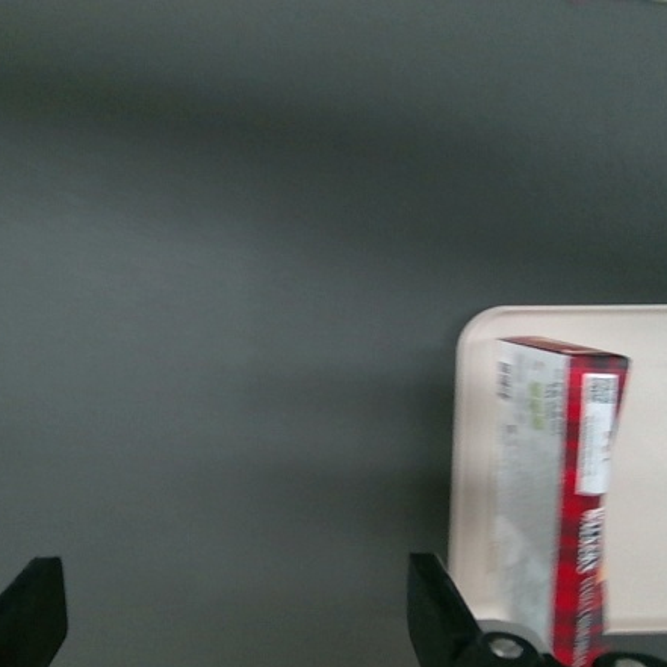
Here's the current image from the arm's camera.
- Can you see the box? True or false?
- true
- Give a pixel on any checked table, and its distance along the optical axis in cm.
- I don't see any checked table in this image.
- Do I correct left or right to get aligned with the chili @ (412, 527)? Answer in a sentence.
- I can't find the chili in this picture.
